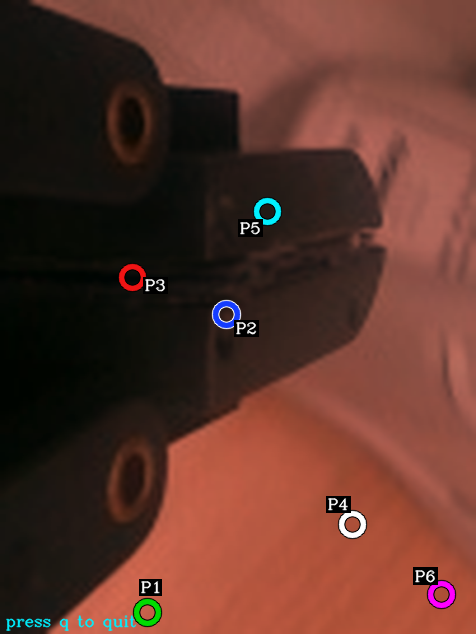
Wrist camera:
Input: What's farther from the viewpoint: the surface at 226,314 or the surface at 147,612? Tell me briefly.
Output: The surface at 147,612, I'd say.
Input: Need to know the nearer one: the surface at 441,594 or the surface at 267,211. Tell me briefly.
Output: Pretty sure it's the surface at 267,211.
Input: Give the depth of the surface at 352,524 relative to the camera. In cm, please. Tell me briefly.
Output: About 23.1 centimetres.
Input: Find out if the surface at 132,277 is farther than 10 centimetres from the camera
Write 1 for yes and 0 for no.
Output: 0
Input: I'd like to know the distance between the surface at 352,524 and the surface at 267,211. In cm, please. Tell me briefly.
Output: 15.5 centimetres or so.
